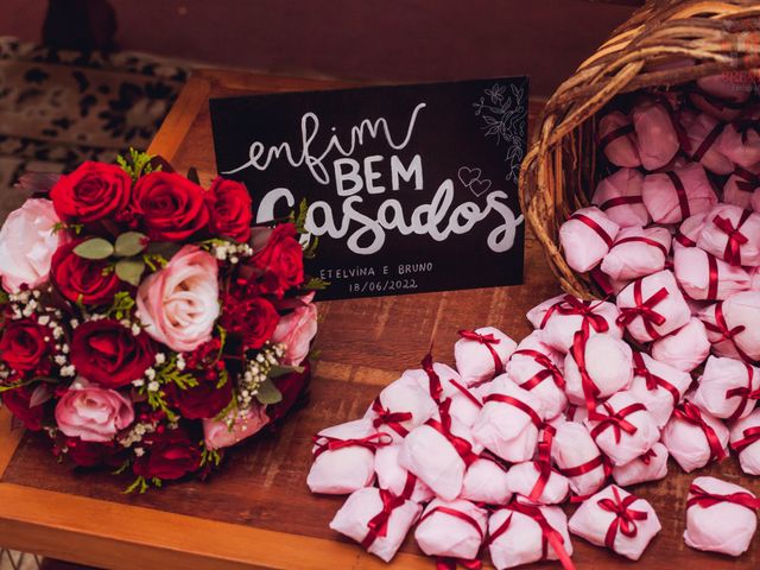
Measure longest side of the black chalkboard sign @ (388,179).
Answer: Approx. 259 millimetres
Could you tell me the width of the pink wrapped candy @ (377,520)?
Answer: Approx. 58 millimetres
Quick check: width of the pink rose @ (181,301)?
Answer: Approx. 75 millimetres
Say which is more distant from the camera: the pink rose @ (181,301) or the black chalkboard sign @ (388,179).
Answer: The black chalkboard sign
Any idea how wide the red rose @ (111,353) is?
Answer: Approx. 61 millimetres
